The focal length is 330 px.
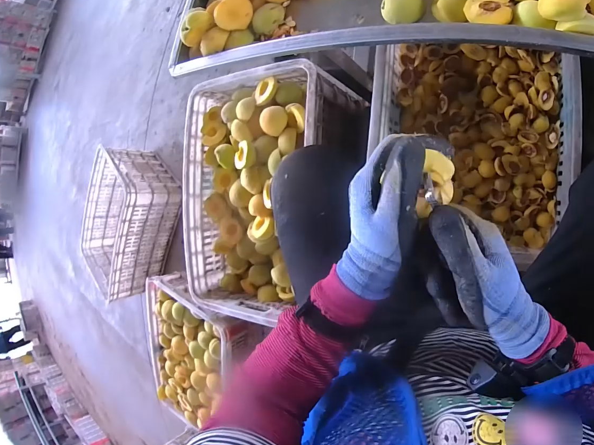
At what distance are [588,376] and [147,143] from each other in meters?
1.588

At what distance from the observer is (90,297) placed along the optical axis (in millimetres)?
1940

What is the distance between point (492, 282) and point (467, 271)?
2.2 cm

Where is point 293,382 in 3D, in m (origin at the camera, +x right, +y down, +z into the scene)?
(-0.011, 0.151, 0.288)

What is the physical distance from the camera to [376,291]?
26.4 cm

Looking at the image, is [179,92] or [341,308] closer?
[341,308]

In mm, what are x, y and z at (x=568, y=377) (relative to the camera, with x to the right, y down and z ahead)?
(198, 128, 166)

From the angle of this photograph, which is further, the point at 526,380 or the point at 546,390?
the point at 526,380

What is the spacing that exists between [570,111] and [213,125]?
74.1 centimetres

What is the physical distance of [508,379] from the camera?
22.8 centimetres

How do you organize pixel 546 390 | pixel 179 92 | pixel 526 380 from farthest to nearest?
pixel 179 92 > pixel 526 380 > pixel 546 390

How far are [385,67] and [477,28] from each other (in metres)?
0.252

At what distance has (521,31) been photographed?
0.237 meters

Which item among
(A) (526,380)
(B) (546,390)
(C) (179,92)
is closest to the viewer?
(B) (546,390)

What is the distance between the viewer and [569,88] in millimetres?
350

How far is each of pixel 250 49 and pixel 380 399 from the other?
462mm

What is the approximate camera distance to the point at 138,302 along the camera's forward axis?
1.516 meters

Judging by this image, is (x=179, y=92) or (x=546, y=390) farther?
(x=179, y=92)

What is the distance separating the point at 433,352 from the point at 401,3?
42.6cm

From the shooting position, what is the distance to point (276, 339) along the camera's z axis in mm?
310

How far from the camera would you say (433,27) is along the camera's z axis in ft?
0.949

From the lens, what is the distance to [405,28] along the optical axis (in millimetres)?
307

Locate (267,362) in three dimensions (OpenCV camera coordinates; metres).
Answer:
(-0.035, 0.135, 0.301)
